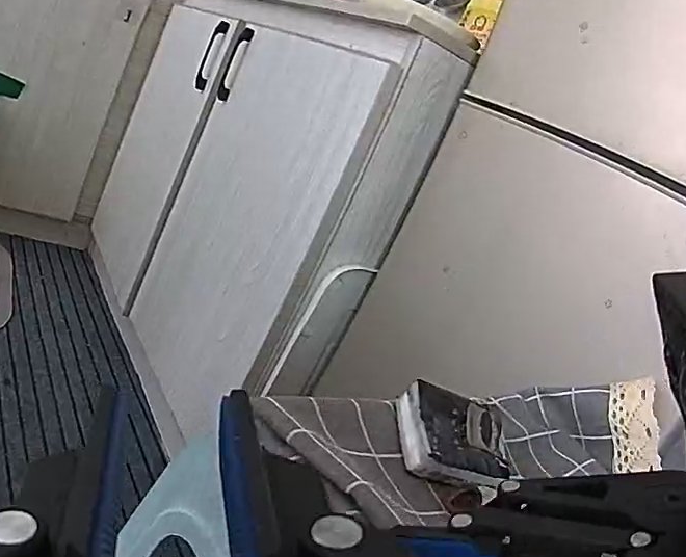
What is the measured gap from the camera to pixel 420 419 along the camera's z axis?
0.348m

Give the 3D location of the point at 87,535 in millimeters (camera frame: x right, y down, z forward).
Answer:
(-32, 35, 75)

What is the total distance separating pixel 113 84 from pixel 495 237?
3.508 ft

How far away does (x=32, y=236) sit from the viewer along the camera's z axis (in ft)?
4.684

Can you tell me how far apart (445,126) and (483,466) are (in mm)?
489

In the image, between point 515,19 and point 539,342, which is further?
point 515,19

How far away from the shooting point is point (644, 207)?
0.501 meters

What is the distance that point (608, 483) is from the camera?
0.209 metres

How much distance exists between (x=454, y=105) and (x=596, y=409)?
0.416 meters

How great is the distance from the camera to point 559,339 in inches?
21.49

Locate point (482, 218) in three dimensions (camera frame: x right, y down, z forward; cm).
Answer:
(14.6, -5.9, 64.8)

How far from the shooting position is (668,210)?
48.4cm

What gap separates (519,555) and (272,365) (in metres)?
0.629

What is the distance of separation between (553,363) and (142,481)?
624 millimetres

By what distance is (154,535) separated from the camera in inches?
13.97

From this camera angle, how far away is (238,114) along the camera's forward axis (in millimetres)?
975

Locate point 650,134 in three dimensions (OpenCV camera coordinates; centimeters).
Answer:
(27.8, -11.8, 50.7)

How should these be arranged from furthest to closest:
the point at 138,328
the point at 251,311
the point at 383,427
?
1. the point at 138,328
2. the point at 251,311
3. the point at 383,427

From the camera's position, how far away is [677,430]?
1.493 ft

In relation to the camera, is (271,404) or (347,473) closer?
(347,473)

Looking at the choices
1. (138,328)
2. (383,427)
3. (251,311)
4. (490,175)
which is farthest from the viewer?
(138,328)

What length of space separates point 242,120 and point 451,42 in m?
0.384

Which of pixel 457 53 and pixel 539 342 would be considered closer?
pixel 539 342
